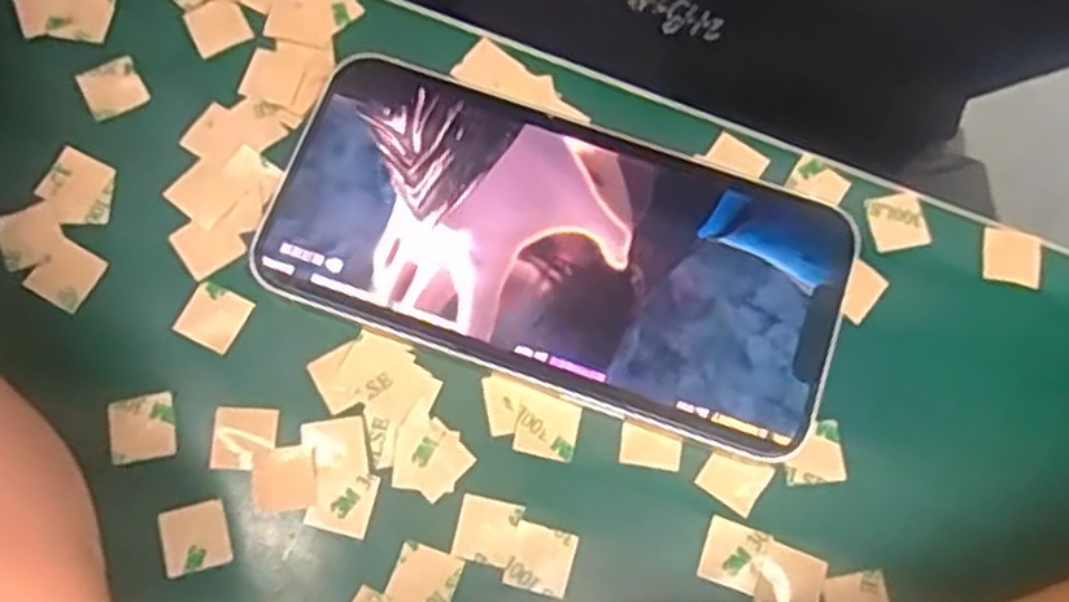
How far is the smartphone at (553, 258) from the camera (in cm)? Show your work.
Edge pixels: (290, 164), (835, 345)
Real span across the view ≈ 14.8 cm
Span in the image = sqrt((835 - 290)^2 + (345 - 164)^2) = 574 px
Focal length ≈ 950 px
Distance = focal length * real span / span in the image = 950 * 14.8 / 574 = 24.5 cm
